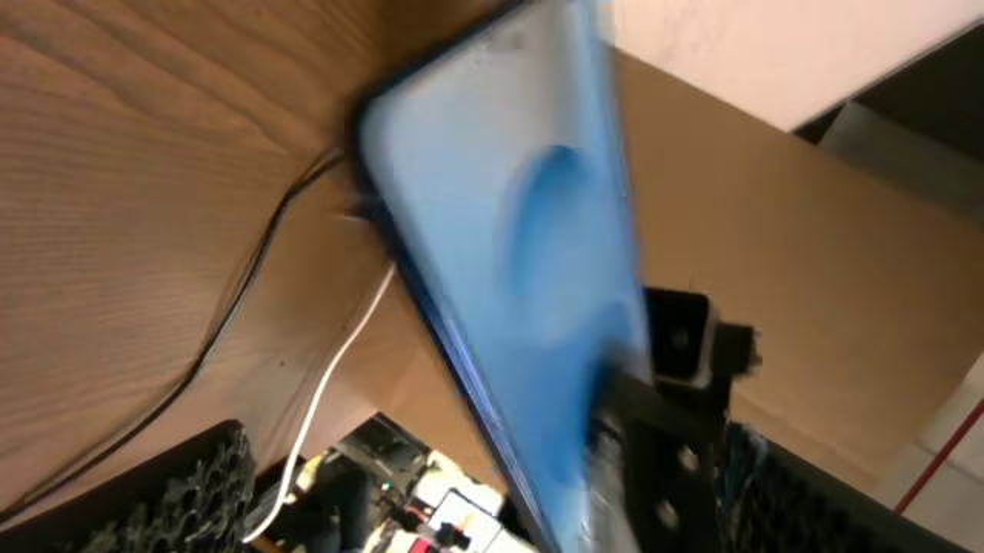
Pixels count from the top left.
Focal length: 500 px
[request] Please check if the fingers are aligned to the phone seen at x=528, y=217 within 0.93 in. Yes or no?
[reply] No.
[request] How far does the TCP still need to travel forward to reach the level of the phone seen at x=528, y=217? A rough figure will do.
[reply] ~1 in.
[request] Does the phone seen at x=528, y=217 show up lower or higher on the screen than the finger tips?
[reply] Higher.
